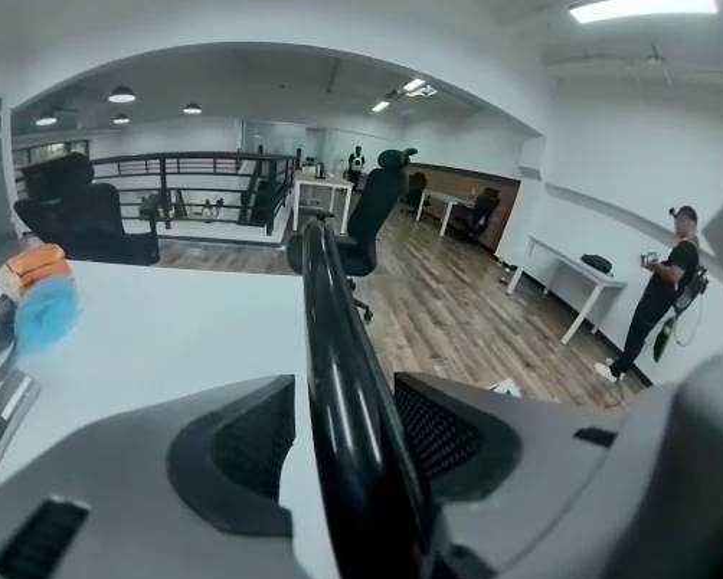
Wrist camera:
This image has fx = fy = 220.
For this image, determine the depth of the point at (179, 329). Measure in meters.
0.294m
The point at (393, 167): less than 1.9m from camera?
yes
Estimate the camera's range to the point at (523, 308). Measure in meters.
2.310m
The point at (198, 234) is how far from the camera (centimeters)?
210.9cm
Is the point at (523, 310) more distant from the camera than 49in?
yes
